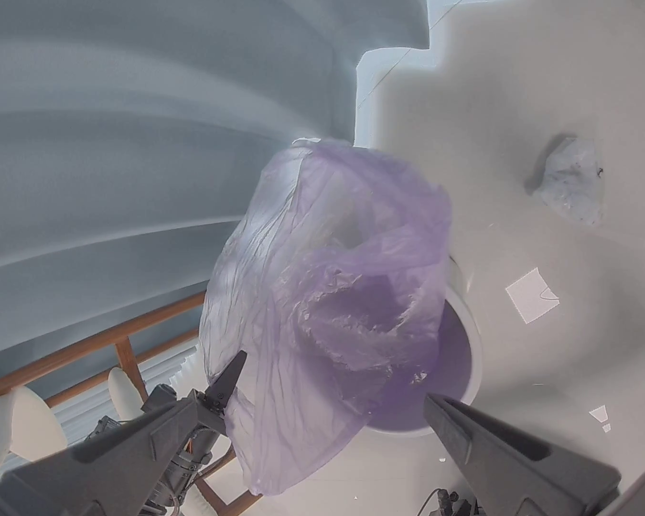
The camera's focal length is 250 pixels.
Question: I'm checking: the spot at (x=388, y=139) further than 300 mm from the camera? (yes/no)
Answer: yes

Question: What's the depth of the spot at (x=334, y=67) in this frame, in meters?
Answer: 0.35 m

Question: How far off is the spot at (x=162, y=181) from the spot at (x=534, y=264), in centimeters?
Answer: 58 cm

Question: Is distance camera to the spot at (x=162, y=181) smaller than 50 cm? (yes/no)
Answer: yes

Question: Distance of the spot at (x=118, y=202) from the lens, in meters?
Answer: 0.25 m

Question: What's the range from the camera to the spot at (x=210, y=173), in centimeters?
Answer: 36 cm

